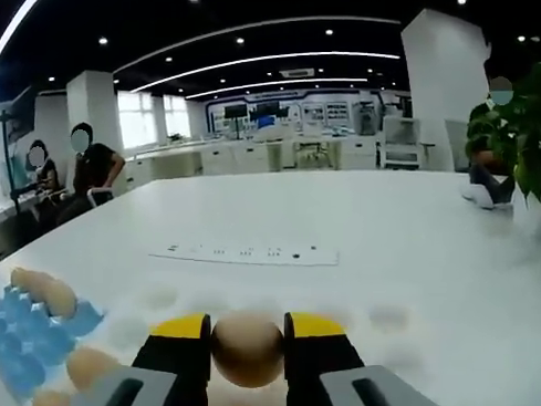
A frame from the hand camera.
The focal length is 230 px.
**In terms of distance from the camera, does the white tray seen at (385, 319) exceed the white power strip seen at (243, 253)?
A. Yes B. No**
B.

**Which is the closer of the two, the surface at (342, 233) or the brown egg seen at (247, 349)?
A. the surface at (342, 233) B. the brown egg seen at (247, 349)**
B.

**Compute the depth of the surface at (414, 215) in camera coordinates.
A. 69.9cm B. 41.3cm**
B.

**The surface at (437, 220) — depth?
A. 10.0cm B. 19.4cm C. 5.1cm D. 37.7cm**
D.

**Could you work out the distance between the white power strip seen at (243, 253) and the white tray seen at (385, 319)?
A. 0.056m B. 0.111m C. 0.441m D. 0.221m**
D.

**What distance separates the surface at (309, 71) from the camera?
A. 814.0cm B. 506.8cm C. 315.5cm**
B.

